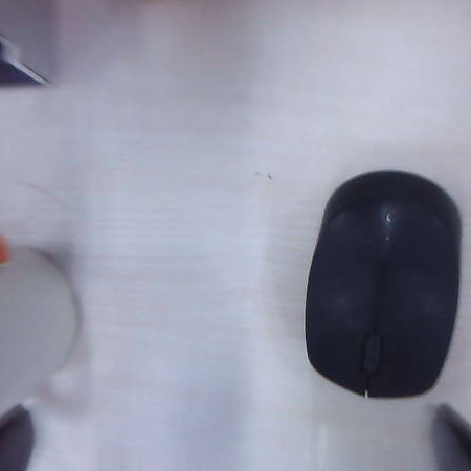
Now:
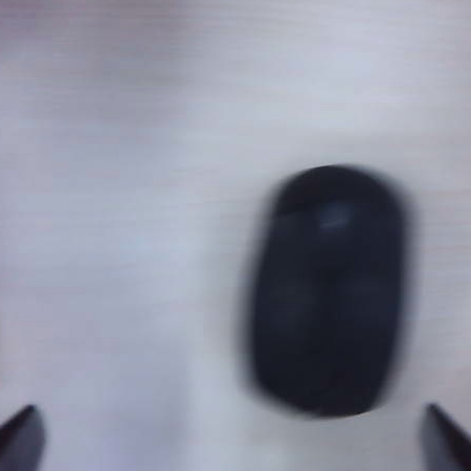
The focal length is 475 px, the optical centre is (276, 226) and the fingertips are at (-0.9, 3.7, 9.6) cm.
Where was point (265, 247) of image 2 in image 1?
[324, 243]
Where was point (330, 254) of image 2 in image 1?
[384, 248]
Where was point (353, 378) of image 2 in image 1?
[406, 362]
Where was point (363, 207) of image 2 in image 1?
[414, 207]
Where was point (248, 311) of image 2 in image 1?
[309, 297]
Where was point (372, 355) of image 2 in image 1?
[423, 341]
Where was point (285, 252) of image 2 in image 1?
[342, 246]
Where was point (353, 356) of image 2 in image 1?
[406, 341]
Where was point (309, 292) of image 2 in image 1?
[364, 283]
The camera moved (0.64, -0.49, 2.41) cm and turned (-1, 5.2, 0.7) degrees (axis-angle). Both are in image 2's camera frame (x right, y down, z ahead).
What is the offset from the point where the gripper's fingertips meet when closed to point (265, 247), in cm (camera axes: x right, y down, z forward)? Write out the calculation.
In image 1: (324, 243)
Lens distortion: small
Without the rotation = (324, 243) rotated by (1, -5.2, -0.7) degrees = (281, 234)
Parallax in x = 281 − 265 = 16 px
Pixels from centre = 281 − 276 = 5 px
Depth = (focal length × move right − pixels from centre × move ahead) ÷ parallax = (475 × 0.64 − 5 × 2.41) ÷ 16 = (304 − 12.05) ÷ 16 = 291.95 ÷ 16 = 18.2 cm
Right of the camera = (x − centre x) × depth ÷ focal length = (265 − 276) × 18.2 ÷ 475 = -0.4 cm
Down from the camera = (y − centre y) × depth ÷ focal length = (247 − 226) × 18.2 ÷ 475 = 0.8 cm
From the fingertips = (right, down, depth) − fingertips = (-0.4, 0.8, 18.2) − (-0.9, 3.7, 9.6) = (0.5, -2.9, 8.6) cm
Between the fingers? no
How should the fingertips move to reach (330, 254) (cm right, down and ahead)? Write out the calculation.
In image 1: (384, 248)
Lens distortion: small
Without the rotation = (384, 248) rotated by (1, -5.2, -0.7) degrees = (340, 238)
Parallax in y = 238 − 254 = -16 px
Pixels from centre = 238 − 226 = 12 px
Depth = (focal length × move down − pixels from centre × move ahead) ÷ parallax = (475 × (-0.49) − 12 × 2.41) ÷ (-16) = (-232.75 − 28.92) ÷ (-16) = -261.67 ÷ (-16) = 16.4 cm
Right of the camera = (x − centre x) × depth ÷ focal length = (330 − 276) × 16.4 ÷ 475 = 1.9 cm
Down from the camera = (y − centre y) × depth ÷ focal length = (254 − 226) × 16.4 ÷ 475 = 1.0 cm
From the fingertips = (right, down, depth) − fingertips = (1.9, 1.0, 16.4) − (-0.9, 3.7, 9.6) = (2.8, -2.7, 6.8) cm
Between the fingers? no
